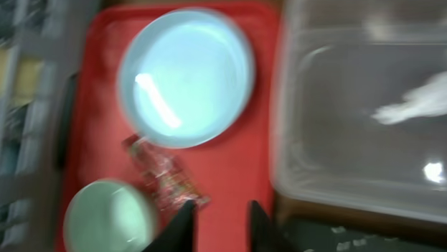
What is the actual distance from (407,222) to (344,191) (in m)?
0.068

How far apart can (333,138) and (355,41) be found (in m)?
0.119

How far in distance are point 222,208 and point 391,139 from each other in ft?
0.701

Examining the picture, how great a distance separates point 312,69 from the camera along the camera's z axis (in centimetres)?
28.7

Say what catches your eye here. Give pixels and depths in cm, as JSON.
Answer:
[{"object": "white tissue", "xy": [417, 104], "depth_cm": 25.7}]

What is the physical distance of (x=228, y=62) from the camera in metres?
0.310

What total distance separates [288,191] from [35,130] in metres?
0.340

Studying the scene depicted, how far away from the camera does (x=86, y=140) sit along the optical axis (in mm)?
358

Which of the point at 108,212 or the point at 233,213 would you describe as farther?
the point at 108,212

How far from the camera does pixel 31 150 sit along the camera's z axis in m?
0.307

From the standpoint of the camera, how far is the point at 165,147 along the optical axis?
1.059ft

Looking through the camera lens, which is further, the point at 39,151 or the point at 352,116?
the point at 39,151

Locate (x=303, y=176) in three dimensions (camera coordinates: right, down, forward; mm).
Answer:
(95, 60, 278)

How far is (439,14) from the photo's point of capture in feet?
0.814

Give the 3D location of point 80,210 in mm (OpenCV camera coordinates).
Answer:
(-195, 115, 313)

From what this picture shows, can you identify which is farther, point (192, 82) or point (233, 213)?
point (192, 82)

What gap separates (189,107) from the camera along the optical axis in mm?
320

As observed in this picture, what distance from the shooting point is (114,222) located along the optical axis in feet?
1.076
